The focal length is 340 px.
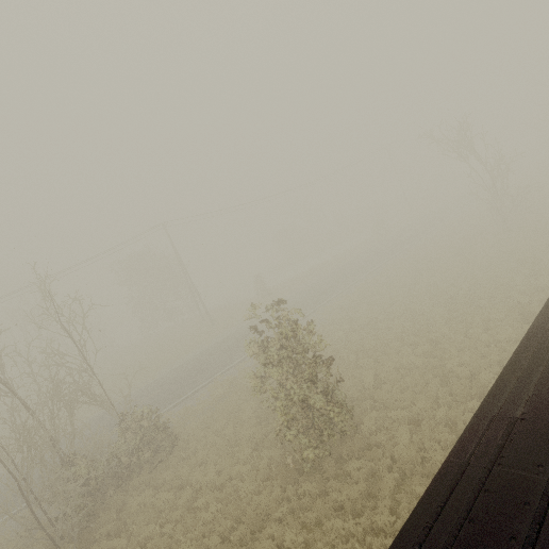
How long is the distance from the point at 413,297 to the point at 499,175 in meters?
14.2

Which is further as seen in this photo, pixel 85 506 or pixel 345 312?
pixel 345 312

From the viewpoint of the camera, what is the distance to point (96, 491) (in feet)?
48.5

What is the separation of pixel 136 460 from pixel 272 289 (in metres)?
28.0

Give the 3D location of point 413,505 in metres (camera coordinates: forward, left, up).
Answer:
(8.85, -3.76, -6.24)

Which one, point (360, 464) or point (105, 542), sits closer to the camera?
point (360, 464)

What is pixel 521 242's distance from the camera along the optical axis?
2234 cm

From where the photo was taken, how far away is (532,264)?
725 inches

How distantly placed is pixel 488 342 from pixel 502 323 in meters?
1.25

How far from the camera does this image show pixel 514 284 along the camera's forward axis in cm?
1800

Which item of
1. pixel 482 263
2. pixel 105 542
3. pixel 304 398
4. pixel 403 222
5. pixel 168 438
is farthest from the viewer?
pixel 403 222

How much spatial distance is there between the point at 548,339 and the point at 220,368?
2161 cm

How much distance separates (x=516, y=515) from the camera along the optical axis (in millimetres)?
2617

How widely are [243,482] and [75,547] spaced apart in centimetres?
642

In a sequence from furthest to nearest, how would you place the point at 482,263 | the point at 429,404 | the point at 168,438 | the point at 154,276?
the point at 154,276 → the point at 482,263 → the point at 168,438 → the point at 429,404

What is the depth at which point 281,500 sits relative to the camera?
1103 centimetres

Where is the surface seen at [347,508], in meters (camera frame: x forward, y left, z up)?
(9.25, -2.05, -6.50)

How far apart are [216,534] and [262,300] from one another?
96.7ft

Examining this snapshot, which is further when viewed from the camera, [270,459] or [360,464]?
[270,459]

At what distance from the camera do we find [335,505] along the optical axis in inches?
383

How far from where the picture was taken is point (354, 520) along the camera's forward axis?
8735 millimetres
